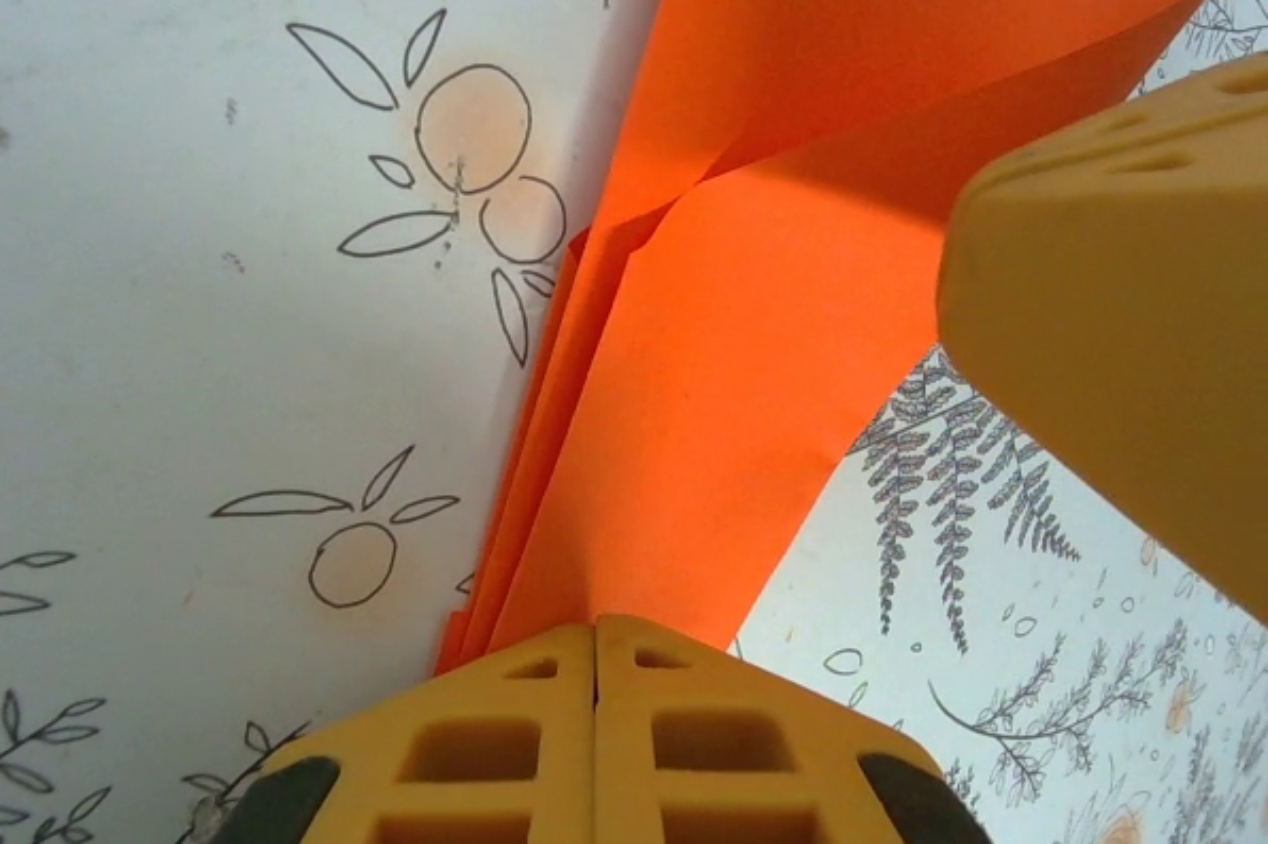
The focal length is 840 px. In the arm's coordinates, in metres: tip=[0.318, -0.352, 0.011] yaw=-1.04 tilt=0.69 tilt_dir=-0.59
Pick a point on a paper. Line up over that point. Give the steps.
Paper: pixel (758, 330)
Going straight down, the gripper lands at: (580, 652)
Error right in the image ≈ 0.025 m
Error up in the image ≈ 0.035 m
Image right, in the arm's axes = (cos(yaw), sin(yaw)) = (cos(-1.04), sin(-1.04)) = (0.506, -0.862)
Image up, in the arm's axes = (-sin(yaw), cos(yaw)) = (0.862, 0.506)
Move = error right × image right + error up × image up = 0.025 × (0.506, -0.862) + 0.035 × (0.862, 0.506) = (0.043, -0.004) m
Target = tip + move = (0.318, -0.352) + (0.043, -0.004) = (0.361, -0.356) m
Length of the move = √(0.043² + (-0.004)²) = 0.043 m
Lined up already (within 0.02 m)? 0.043 ≥ 0.02, so no
